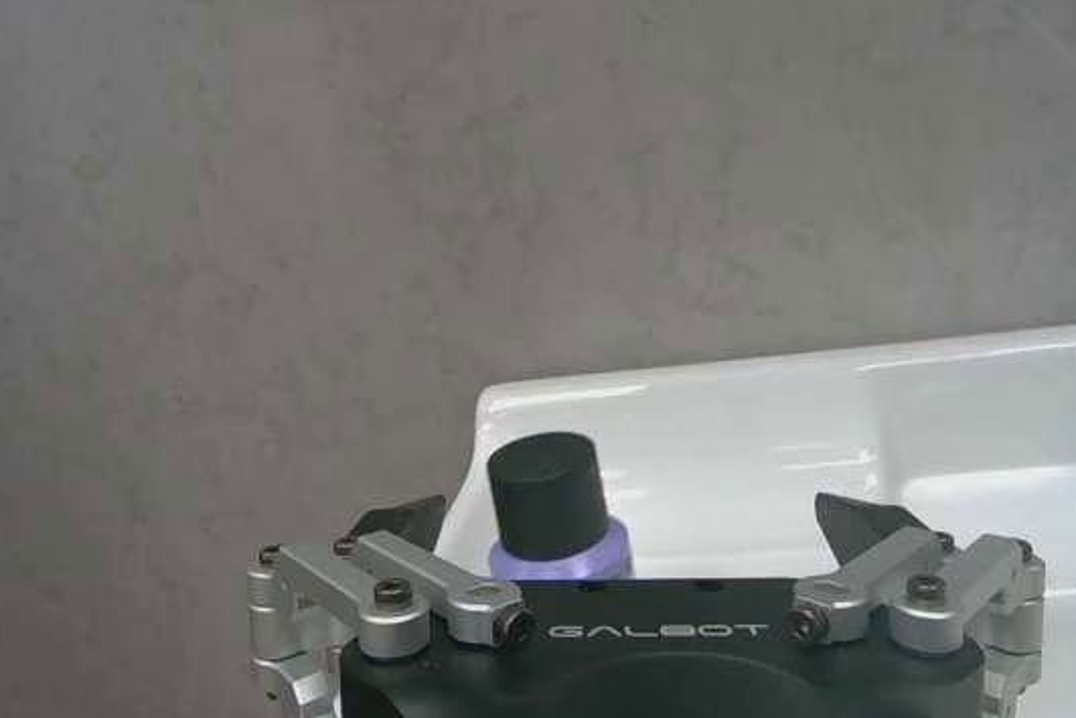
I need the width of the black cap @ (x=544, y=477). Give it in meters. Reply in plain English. A grasp on the black cap @ (x=544, y=477) requires a jaw opening of about 0.031 m.
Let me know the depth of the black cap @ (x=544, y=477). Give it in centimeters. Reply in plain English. The camera sees the black cap @ (x=544, y=477) at a depth of 21.9 cm.
